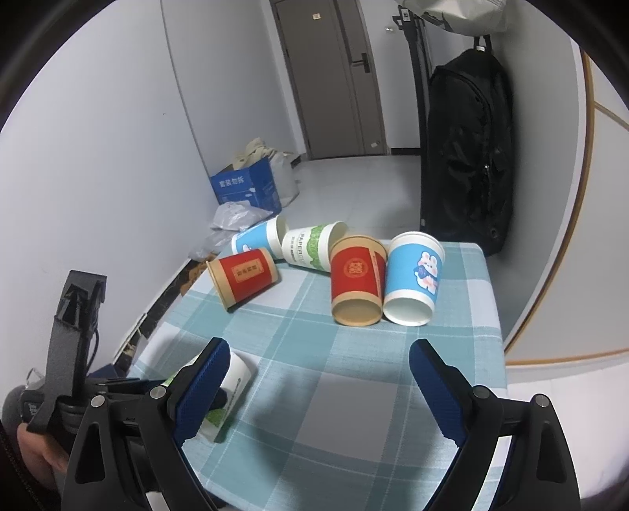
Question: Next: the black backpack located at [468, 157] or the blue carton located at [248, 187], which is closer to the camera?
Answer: Comparing the black backpack located at [468, 157] with the blue carton located at [248, 187], the nearer to the camera is the black backpack.

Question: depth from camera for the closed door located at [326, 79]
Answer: Looking through the camera, the closed door located at [326, 79] is about 1.73 metres away.

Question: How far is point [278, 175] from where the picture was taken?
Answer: Point [278, 175] is at a depth of 1.39 metres.

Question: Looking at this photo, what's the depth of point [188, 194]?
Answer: The distance from the camera to point [188, 194] is 1.06 metres.

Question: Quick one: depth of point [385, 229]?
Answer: Seen from the camera, point [385, 229] lies at a depth of 1.12 metres.

